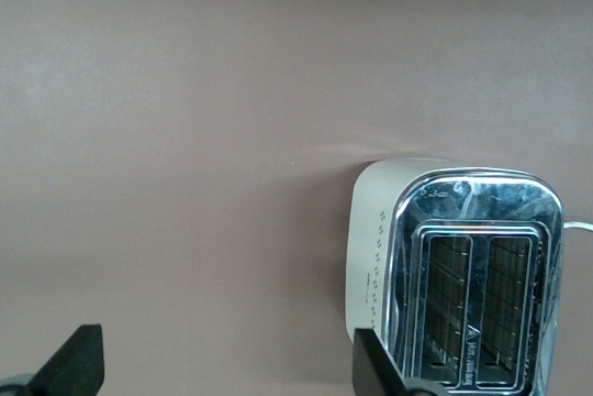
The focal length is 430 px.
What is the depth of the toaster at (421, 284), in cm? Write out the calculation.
Actual size ≈ 20.7 cm
Edges: (346, 277), (557, 299)
Size in the image = √((557 − 346)² + (299 − 277)²) = 212 px
Distance from the camera = focal length × actual size / size in the image = 430 × 20.7 / 212 = 42.0 cm
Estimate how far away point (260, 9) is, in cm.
51.1
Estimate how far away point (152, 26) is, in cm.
51.2
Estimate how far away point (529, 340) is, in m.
0.379
